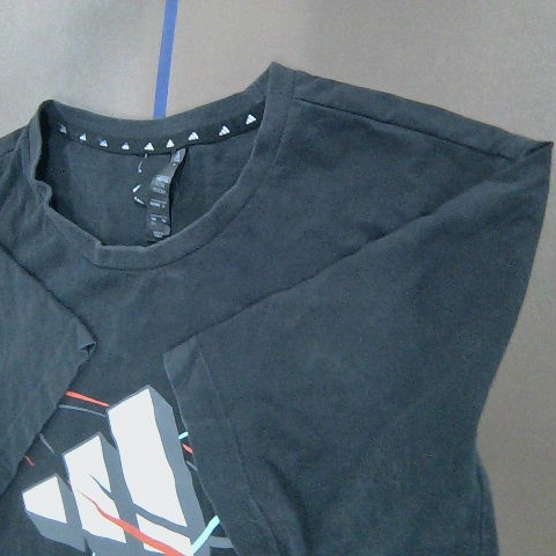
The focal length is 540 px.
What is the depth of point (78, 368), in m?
0.368
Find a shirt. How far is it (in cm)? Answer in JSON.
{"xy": [217, 324], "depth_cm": 32.1}
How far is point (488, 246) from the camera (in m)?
0.257
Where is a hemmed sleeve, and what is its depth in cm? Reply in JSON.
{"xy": [333, 400], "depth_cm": 28.5}
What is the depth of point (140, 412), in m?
0.343
